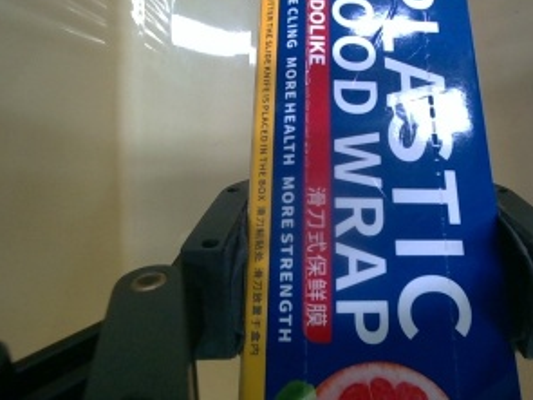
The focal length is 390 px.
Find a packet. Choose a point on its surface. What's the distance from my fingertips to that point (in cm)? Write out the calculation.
Where the fingertips would meet: at (357, 209), depth ≈ 11.4 cm
Packet: at (378, 306), depth ≈ 7.9 cm
Forward = object depth - fingertip depth = 7.9 - 11.4 = -3.5 cm
Right of the fingertips ≈ 0.1 cm
Down from the fingertips ≈ 1.7 cm
Distance = √(forward² + right² + down²) = √((-3.5)² + 0.1² + 1.7²) = 3.9 cm
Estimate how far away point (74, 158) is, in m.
0.20
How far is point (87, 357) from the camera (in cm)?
6.5
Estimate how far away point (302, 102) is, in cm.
9.0
